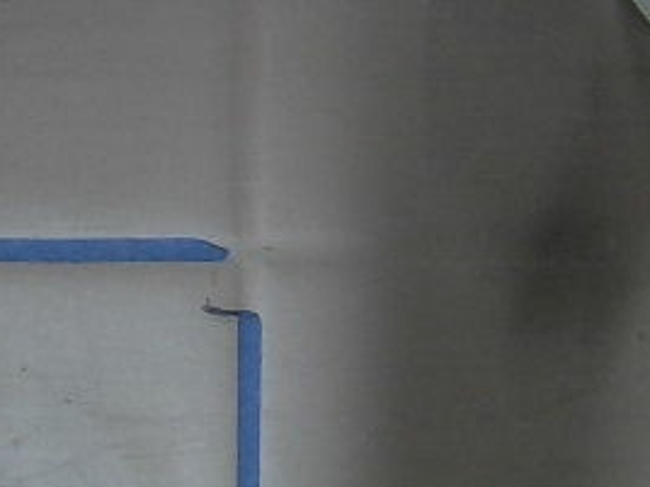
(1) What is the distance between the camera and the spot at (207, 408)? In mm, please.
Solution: 476
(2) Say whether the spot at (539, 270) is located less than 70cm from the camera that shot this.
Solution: Yes.
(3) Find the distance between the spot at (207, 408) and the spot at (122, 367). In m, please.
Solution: 0.040
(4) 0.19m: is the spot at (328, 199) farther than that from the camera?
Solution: Yes.
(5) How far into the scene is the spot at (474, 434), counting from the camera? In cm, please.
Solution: 47.4
